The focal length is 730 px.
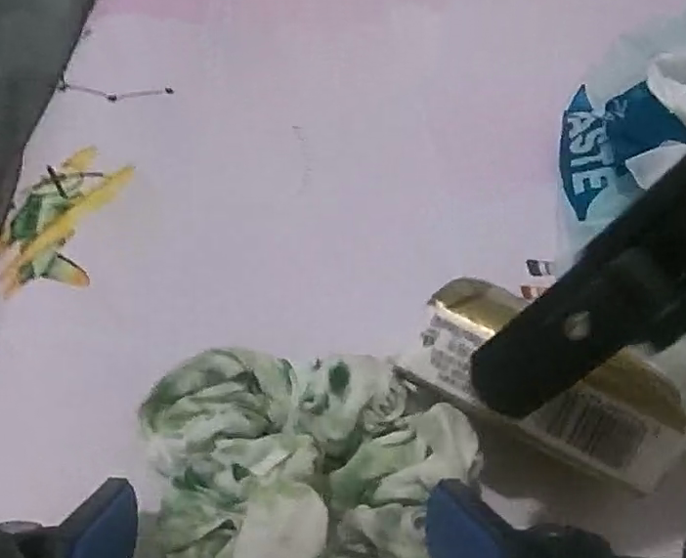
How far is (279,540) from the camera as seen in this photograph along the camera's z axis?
144mm

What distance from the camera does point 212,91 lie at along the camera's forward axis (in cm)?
30.1

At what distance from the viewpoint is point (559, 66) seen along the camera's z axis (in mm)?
368

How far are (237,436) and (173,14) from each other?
252mm

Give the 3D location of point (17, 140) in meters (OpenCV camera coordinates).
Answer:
(-0.123, -0.054, 0.255)

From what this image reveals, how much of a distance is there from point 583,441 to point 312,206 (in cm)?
13.3

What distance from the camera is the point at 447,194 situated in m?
0.282

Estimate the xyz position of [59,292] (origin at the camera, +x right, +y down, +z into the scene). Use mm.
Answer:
(-87, 4, 213)

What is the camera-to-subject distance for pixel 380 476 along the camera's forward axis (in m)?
0.162

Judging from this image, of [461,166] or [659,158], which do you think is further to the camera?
[461,166]

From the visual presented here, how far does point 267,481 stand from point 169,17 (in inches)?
10.42

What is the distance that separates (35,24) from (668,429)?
29.2 cm

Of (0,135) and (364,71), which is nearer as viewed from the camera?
(0,135)

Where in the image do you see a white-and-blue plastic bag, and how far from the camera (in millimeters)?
[665, 87], 253 millimeters

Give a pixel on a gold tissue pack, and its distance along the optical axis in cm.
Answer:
(568, 429), 17.0 cm

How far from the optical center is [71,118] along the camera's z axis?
0.271 meters

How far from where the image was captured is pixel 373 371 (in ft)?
0.589

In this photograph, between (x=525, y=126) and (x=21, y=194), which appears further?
(x=525, y=126)

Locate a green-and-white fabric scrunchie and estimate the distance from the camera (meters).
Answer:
(314, 517), 0.146 meters

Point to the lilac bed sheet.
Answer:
[323, 126]

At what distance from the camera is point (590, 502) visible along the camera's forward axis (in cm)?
19.9
